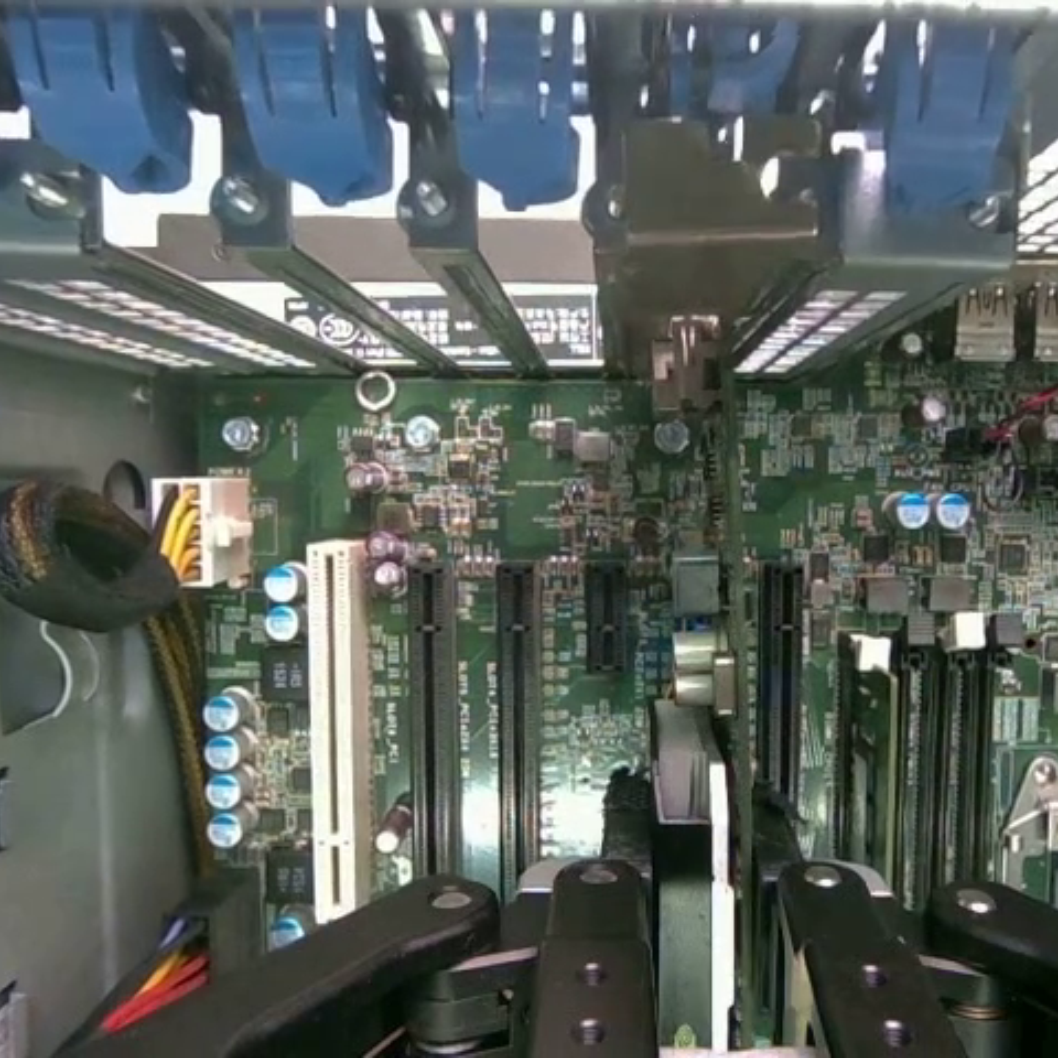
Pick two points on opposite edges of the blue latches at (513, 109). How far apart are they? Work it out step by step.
Real size ≈ 1.1 cm
Endpoints: (452, 114), (569, 105)
Apparent size = √((569 − 452)² + (114 − 105)²) = 117 px
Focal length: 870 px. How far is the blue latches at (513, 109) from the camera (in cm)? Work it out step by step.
Depth = focal length × real size / apparent size = 870 × 1.1 / 117 = 8.2 cm
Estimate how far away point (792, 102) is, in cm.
9.1
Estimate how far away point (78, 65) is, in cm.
7.8
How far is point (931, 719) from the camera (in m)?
0.209
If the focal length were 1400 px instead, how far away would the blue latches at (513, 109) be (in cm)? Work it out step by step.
Depth = focal length × real size / apparent size = 1400 × 1.1 / 117 = 13.2 cm
